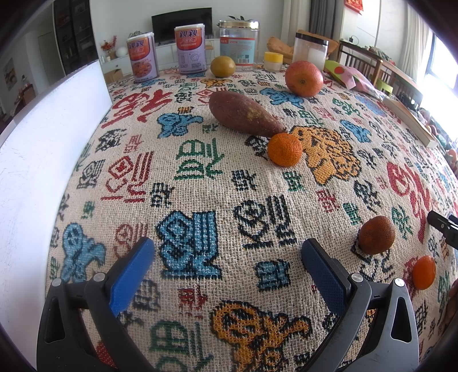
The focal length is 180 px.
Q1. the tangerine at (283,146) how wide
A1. 0.031 meters.

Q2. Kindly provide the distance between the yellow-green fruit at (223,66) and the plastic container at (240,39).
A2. 0.086 meters.

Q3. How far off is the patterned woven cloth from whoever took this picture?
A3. 0.094 meters.

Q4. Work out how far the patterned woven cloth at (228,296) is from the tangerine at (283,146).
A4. 0.123 meters.

